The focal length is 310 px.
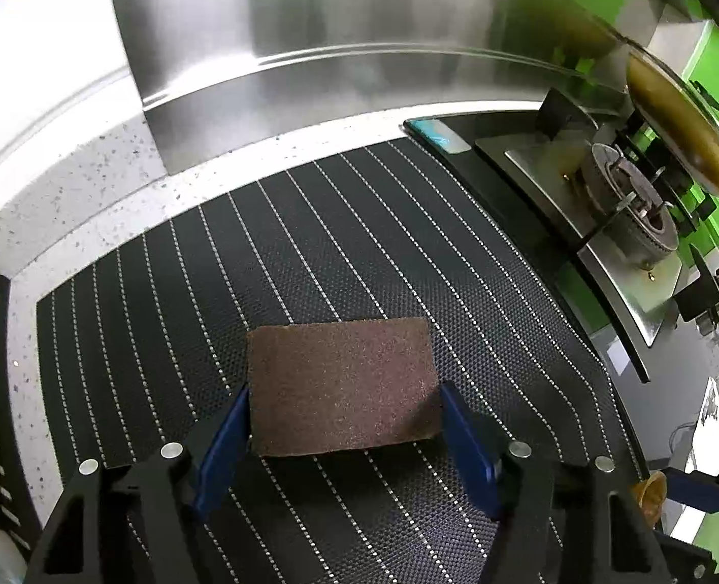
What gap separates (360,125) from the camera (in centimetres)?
22.3

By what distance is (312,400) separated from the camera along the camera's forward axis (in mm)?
103

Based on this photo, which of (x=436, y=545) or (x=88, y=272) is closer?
(x=436, y=545)

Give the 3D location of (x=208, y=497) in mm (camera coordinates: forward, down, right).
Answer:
(60, 52, -38)

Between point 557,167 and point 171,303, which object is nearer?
point 171,303

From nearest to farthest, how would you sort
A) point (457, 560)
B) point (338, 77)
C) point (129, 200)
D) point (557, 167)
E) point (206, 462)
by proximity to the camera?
point (206, 462), point (457, 560), point (129, 200), point (338, 77), point (557, 167)

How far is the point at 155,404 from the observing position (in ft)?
0.381

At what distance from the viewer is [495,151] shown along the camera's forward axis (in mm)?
212

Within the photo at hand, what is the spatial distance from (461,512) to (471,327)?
92 mm

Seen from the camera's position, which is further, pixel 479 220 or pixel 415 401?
pixel 479 220

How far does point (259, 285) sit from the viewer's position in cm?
15.0

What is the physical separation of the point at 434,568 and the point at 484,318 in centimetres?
12.7

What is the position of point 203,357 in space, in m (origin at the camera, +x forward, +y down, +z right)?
(0.130, 0.030, -0.072)

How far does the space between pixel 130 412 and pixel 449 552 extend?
163 mm

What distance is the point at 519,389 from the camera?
13.9 cm

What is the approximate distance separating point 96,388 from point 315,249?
0.142 meters

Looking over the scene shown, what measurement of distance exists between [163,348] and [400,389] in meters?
0.112

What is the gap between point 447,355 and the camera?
0.472 feet

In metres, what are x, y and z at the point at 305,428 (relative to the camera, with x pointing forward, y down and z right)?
(0.099, 0.047, -0.018)

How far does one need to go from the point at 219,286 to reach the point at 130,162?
115mm

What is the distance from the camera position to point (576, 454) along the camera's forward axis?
124 millimetres

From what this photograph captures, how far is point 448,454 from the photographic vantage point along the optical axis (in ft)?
0.398

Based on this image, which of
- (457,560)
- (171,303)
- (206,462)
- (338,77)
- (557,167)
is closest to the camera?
(206,462)
